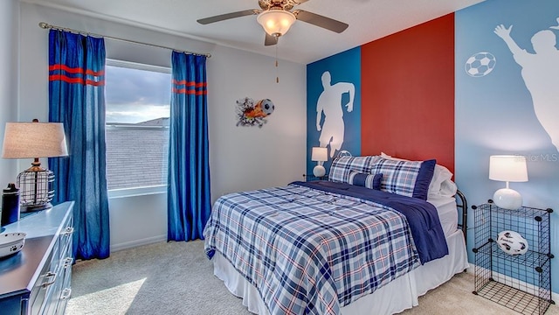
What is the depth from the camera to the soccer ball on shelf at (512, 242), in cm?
231.6
